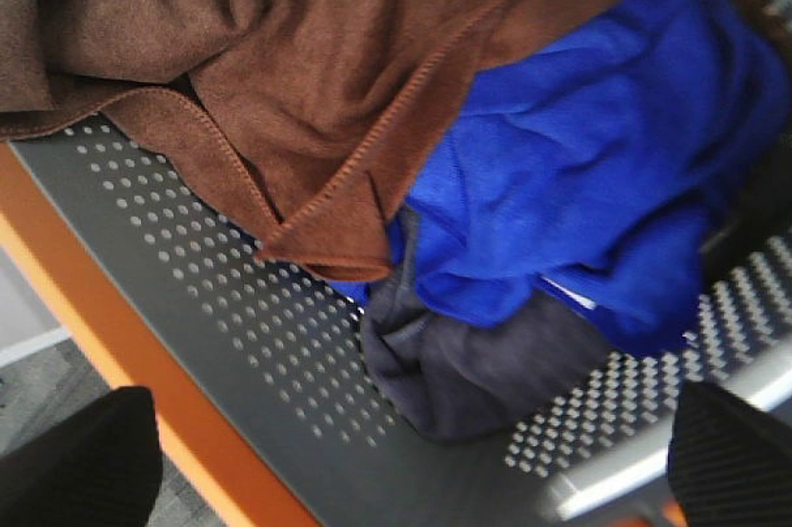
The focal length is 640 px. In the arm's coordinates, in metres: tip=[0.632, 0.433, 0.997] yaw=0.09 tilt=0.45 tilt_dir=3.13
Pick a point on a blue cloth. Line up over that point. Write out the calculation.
Blue cloth: pixel (587, 172)
Where the gripper would land: (588, 219)
Gap right in the picture ≈ -0.003 m
Gap up in the picture ≈ 0.019 m
Picture right, in the arm's axes = (cos(yaw), sin(yaw)) = (cos(0.09), sin(0.09)) = (0.996, 0.090)
Picture up, in the arm's axes = (-sin(yaw), cos(yaw)) = (-0.090, 0.996)
Move = gap right · picture right + gap up · picture up = -0.003 · (0.996, 0.090) + 0.019 · (-0.090, 0.996) = (-0.005, 0.019) m
New position = tip + move = (0.632, 0.433) + (-0.005, 0.019) = (0.627, 0.452) m
Length of the move = √((-0.005)² + 0.019²) = 0.01965 m
Lined up to begin with (within 0.02 m)? 0.01965 < 0.02, so yes
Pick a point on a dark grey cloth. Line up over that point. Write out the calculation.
Dark grey cloth: pixel (470, 369)
Where the gripper would land: (588, 219)
Gap right in the picture ≈ -0.048 m
Gap up in the picture ≈ -0.083 m
Picture right, in the arm's axes = (cos(yaw), sin(yaw)) = (cos(0.09), sin(0.09)) = (0.996, 0.090)
Picture up, in the arm's axes = (-sin(yaw), cos(yaw)) = (-0.090, 0.996)
Move = gap right · picture right + gap up · picture up = -0.048 · (0.996, 0.090) + (-0.083) · (-0.090, 0.996) = (-0.040, -0.087) m
New position = tip + move = (0.632, 0.433) + (-0.040, -0.087) = (0.592, 0.346) m
Length of the move = √((-0.040)² + (-0.087)²) = 0.096 m
Lined up to begin with (within 0.02 m)? 0.096 ≥ 0.02, so no
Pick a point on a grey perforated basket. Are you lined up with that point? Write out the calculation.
Grey perforated basket: pixel (236, 316)
Where the gripper would land: (588, 219)
Gap right in the picture ≈ -0.143 m
Gap up in the picture ≈ -0.051 m
Picture right, in the arm's axes = (cos(yaw), sin(yaw)) = (cos(0.09), sin(0.09)) = (0.996, 0.090)
Picture up, in the arm's axes = (-sin(yaw), cos(yaw)) = (-0.090, 0.996)
Move = gap right · picture right + gap up · picture up = -0.143 · (0.996, 0.090) + (-0.051) · (-0.090, 0.996) = (-0.138, -0.064) m
New position = tip + move = (0.632, 0.433) + (-0.138, -0.064) = (0.494, 0.369) m
Length of the move = √((-0.138)² + (-0.064)²) = 0.152 m
Lined up (within 0.02 m)? 0.152 ≥ 0.02, so no
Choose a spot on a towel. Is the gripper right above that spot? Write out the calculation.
Towel: pixel (302, 82)
Where the gripper would land: (588, 219)
Gap right in the picture ≈ -0.135 m
Gap up in the picture ≈ 0.050 m
Picture right, in the arm's axes = (cos(yaw), sin(yaw)) = (cos(0.09), sin(0.09)) = (0.996, 0.090)
Picture up, in the arm's axes = (-sin(yaw), cos(yaw)) = (-0.090, 0.996)
Move = gap right · picture right + gap up · picture up = -0.135 · (0.996, 0.090) + 0.050 · (-0.090, 0.996) = (-0.139, 0.038) m
New position = tip + move = (0.632, 0.433) + (-0.139, 0.038) = (0.493, 0.471) m
Length of the move = √((-0.139)² + 0.038²) = 0.144 m
Lined up (within 0.02 m)? 0.144 ≥ 0.02, so no
